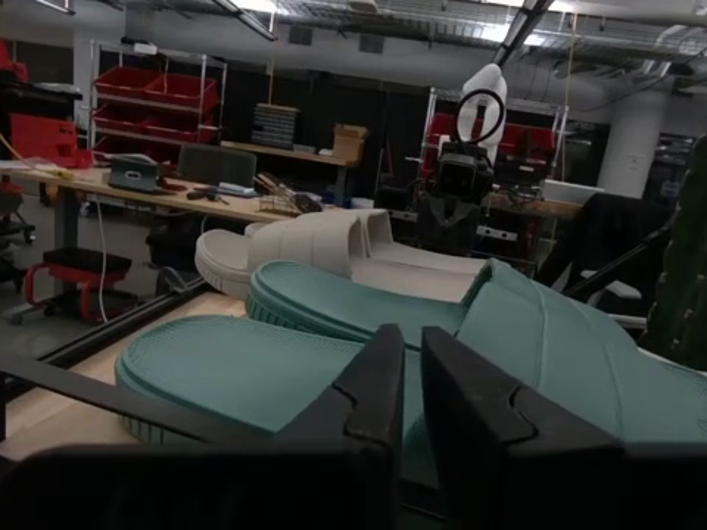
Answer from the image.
[request] Looking at this photo, is the teal slides located at (301, 365) or the surface at (280, 311) farther from where the picture was taken? Reply in plain English.
[reply] That's the surface at (280, 311).
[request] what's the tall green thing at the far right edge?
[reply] it looks like a cactus, with a ridged green surface.
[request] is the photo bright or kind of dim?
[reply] it's fairly dim, with a few bright lights up at the ceiling.
[request] Does the surface at (514, 433) appear closer to the camera than the surface at (178, 402) in this picture? Reply YES or NO.
[reply] YES.
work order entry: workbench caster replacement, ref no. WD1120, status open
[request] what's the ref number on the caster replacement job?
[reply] WD1120
[request] Compared with the surface at (223, 253), is the surface at (405, 52) farther from the camera? Reply YES or NO.
[reply] YES.
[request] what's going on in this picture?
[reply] a gripper's dark jaws are in front of two pairs of slide sandals, one teal and one off-white, in a workshop-like room with benches and shelves.
